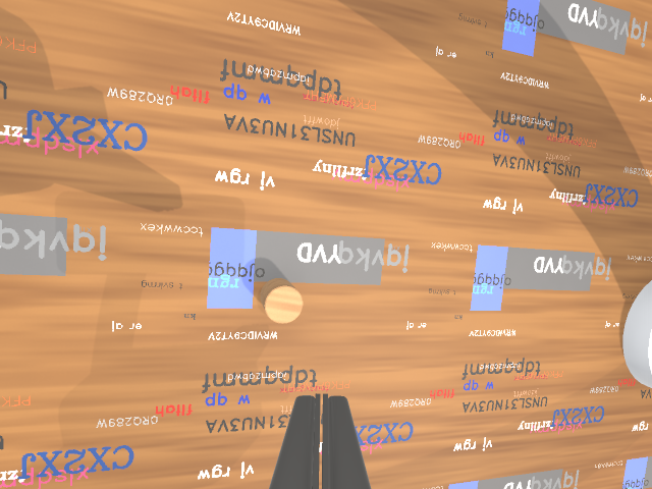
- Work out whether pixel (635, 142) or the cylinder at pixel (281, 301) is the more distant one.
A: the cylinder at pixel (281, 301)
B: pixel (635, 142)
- B
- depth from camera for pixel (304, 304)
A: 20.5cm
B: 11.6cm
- A
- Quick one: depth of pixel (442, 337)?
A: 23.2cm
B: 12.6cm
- A
